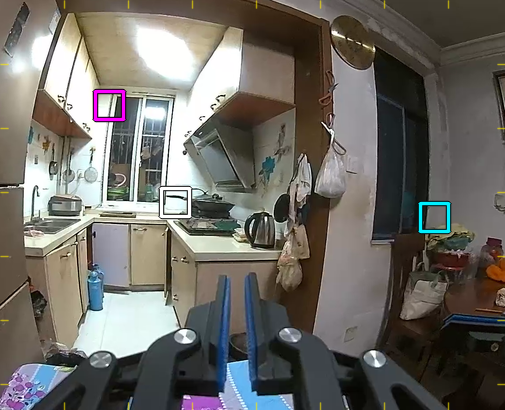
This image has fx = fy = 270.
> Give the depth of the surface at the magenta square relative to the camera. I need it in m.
2.72 meters.
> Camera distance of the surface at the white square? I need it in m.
3.08 meters.
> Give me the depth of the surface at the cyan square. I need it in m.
1.85 meters.
